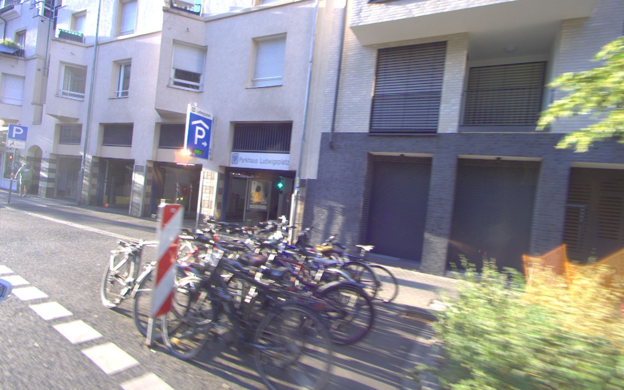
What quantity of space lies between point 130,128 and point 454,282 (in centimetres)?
1405

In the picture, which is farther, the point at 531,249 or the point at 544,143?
the point at 531,249

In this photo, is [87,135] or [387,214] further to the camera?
[87,135]

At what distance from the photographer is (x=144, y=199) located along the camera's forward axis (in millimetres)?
13179

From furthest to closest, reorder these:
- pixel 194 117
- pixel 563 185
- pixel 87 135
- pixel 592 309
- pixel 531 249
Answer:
pixel 87 135 > pixel 194 117 > pixel 531 249 > pixel 563 185 > pixel 592 309

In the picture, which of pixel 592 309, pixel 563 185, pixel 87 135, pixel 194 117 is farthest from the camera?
pixel 87 135

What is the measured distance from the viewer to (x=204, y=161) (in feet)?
38.1

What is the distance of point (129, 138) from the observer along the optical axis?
14140mm

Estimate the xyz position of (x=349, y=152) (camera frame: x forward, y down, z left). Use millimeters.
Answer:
(9000, -1369, -1026)

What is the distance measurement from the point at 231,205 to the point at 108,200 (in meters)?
5.97

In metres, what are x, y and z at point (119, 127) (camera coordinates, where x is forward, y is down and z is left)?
(14.45, -3.29, 8.72)

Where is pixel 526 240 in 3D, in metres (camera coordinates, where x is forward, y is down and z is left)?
(7.53, 0.82, -5.01)

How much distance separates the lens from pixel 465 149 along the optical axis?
25.1 feet

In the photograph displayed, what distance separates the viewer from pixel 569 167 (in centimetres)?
670

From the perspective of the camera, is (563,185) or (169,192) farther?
(169,192)

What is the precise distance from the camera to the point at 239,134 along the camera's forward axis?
42.1ft

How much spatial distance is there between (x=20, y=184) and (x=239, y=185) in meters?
12.5

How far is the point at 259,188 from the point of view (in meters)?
14.3

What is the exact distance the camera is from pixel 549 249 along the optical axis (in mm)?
6805

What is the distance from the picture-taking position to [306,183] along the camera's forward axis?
961 centimetres

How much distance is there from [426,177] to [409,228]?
54.7 inches

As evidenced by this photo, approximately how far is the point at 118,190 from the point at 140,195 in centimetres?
592

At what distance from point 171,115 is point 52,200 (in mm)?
9685
